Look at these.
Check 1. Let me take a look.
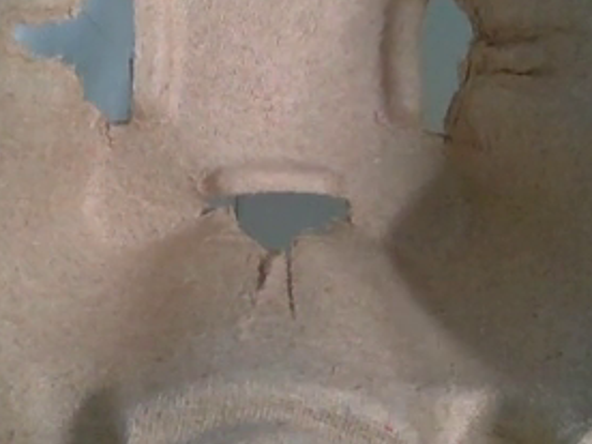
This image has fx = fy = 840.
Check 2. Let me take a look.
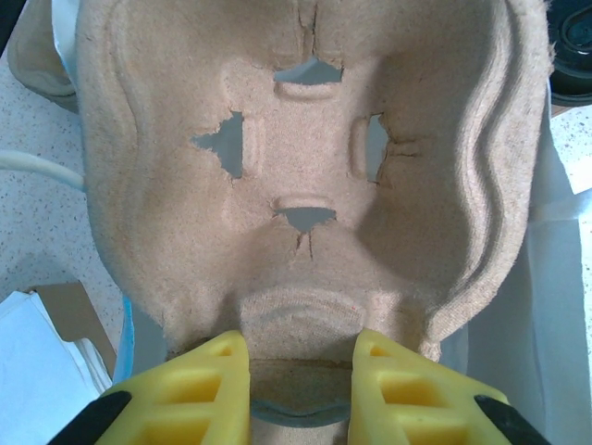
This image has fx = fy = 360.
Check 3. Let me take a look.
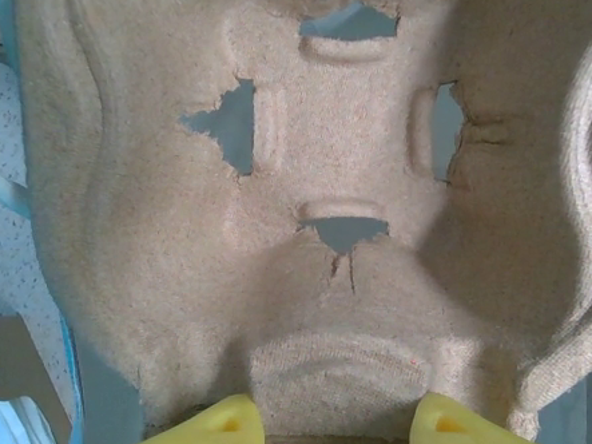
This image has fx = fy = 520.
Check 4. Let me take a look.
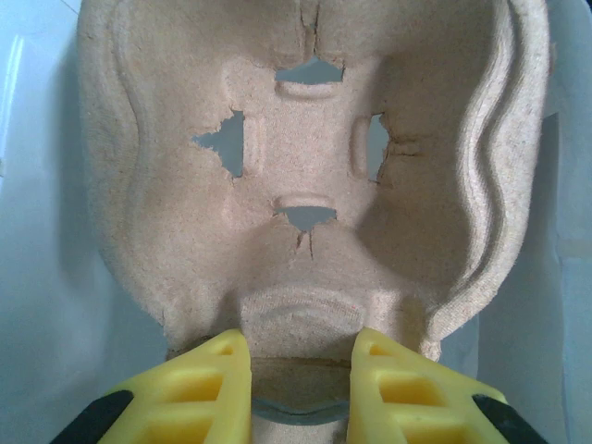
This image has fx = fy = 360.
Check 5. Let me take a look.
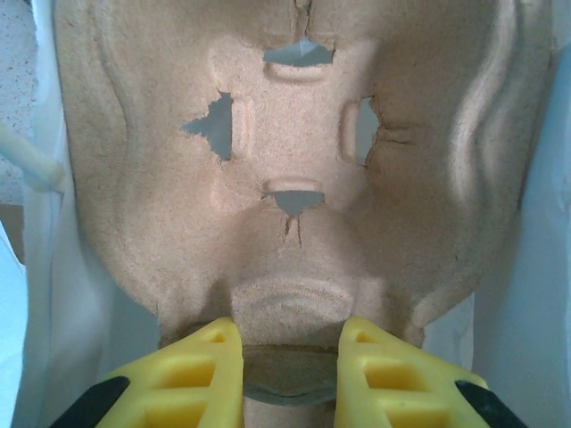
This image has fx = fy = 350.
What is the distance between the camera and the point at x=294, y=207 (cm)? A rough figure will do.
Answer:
10 cm
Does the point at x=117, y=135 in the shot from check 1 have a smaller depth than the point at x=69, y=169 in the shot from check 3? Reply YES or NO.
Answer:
NO
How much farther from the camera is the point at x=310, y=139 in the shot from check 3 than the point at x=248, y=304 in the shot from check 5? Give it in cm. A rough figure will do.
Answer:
2 cm
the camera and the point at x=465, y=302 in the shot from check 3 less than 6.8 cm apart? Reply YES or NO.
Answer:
NO
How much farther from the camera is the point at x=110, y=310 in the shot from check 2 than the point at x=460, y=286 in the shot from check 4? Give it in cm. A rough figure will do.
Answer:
29 cm
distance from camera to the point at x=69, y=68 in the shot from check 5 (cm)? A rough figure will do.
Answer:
7 cm
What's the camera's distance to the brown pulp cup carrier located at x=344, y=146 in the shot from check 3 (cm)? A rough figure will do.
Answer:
11 cm
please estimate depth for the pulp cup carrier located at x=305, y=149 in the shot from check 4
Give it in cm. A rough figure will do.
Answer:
11 cm
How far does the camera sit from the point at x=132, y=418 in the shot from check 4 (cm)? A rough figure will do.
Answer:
6 cm
